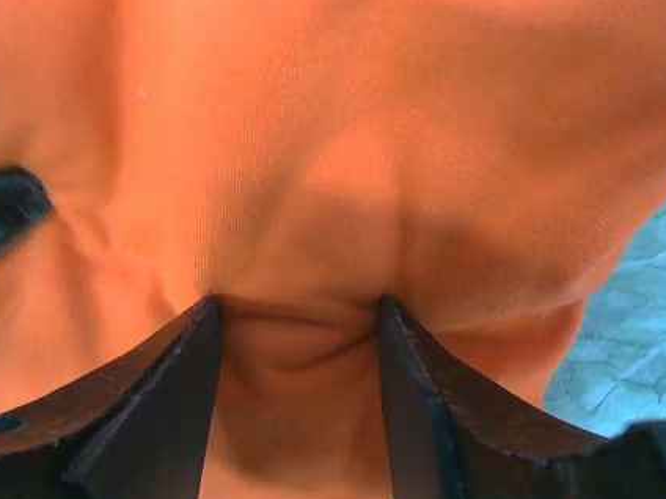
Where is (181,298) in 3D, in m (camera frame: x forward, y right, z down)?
(0.145, -0.036, 0.012)

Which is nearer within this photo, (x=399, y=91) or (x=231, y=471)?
(x=399, y=91)

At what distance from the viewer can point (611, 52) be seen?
0.356ft

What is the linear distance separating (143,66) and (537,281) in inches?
3.54

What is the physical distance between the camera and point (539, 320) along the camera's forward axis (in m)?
0.137

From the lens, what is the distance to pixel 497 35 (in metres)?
0.109

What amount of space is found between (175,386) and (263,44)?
63 millimetres

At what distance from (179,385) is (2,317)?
0.074m

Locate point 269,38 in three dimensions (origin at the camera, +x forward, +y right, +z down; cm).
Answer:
(11.2, -1.2, -3.9)

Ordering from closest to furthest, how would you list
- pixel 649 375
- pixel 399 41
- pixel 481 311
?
1. pixel 399 41
2. pixel 481 311
3. pixel 649 375

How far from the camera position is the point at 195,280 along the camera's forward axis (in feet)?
0.461

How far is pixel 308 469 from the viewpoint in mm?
153

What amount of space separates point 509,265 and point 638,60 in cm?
4.4

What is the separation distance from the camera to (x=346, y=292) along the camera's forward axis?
0.457 ft

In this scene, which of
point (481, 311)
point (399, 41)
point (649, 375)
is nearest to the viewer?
point (399, 41)

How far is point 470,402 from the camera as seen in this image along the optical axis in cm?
8.7

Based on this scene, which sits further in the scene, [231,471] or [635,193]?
[231,471]

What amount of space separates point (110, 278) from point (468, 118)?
0.299 feet

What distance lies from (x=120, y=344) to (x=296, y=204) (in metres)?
0.062

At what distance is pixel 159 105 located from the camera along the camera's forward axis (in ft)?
0.402

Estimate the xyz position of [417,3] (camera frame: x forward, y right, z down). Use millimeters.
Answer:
(109, 15, -43)

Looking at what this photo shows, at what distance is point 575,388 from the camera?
164 mm

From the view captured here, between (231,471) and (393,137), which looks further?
(231,471)
